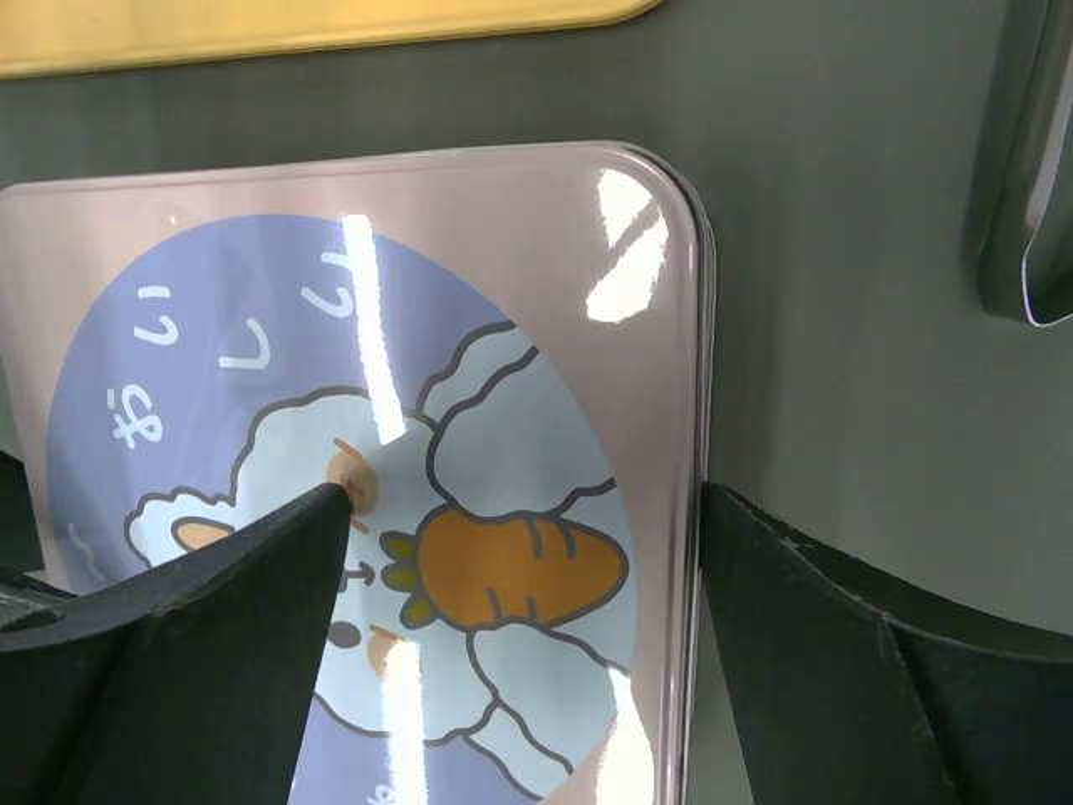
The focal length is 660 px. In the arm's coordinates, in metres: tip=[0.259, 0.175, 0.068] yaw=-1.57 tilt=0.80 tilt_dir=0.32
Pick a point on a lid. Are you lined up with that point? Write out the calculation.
Lid: at (463, 336)
Where the gripper would land if lowered vertically: (520, 497)
Offset right in the image ≈ -0.011 m
Offset up in the image ≈ 0.036 m
Image right, in the arm's axes = (cos(yaw), sin(yaw)) = (cos(-1.57), sin(-1.57)) = (0.001, -1.000)
Image up, in the arm's axes = (-sin(yaw), cos(yaw)) = (1.000, 0.001)
Move = offset right * image right + offset up * image up = -0.011 * (0.001, -1.000) + 0.036 * (1.000, 0.001) = (0.036, 0.011) m
Target = tip + move = (0.259, 0.175) + (0.036, 0.011) = (0.295, 0.186) m
Distance to move = sqrt(0.036^2 + 0.011^2) = 0.038 m
Lined up (within 0.02 m)? 0.038 >= 0.02, so no
